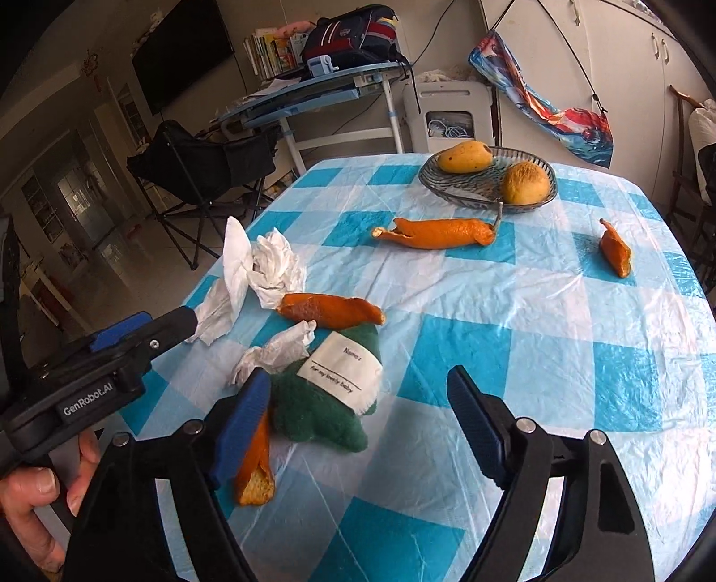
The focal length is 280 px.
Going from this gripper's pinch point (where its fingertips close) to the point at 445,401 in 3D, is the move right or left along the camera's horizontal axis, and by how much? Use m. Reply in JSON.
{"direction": "right", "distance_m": 0.042}

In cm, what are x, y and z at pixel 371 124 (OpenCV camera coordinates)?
(6.6, -87.6, 116.6)

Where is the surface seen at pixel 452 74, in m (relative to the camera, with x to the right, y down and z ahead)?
(0.388, -0.934, 0.794)

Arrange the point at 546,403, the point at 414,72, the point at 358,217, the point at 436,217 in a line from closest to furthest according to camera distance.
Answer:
the point at 546,403
the point at 436,217
the point at 358,217
the point at 414,72

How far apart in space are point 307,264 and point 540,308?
17.9 centimetres

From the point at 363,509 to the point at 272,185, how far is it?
1.55m

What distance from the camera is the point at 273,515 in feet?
0.33

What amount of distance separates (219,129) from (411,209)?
5.051 feet

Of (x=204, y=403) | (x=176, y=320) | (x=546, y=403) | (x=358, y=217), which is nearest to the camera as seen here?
(x=546, y=403)

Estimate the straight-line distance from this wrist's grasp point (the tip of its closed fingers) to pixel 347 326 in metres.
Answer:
0.04

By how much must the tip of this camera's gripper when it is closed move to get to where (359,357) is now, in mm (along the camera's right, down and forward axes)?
(-1, -9, 1)

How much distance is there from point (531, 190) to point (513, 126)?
0.93 meters

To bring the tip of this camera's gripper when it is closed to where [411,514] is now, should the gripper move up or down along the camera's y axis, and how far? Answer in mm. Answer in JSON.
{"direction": "down", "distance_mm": 57}

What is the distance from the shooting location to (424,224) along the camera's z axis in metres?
0.19

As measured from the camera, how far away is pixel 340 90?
0.76 metres

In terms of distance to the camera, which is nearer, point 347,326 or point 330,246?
point 347,326

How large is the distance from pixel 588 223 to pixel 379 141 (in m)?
1.31

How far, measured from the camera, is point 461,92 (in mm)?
763

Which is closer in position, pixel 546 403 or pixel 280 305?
pixel 546 403

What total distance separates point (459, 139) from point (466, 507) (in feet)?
3.89

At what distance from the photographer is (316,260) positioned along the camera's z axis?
0.23 metres

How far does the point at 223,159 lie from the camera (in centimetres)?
77.8

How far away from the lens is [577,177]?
0.739ft

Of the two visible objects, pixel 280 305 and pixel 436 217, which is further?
pixel 436 217

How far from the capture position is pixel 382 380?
0.14 metres

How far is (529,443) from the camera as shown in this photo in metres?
0.06

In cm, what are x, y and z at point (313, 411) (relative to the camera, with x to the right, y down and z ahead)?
(-1.9, 4.9, 11.4)
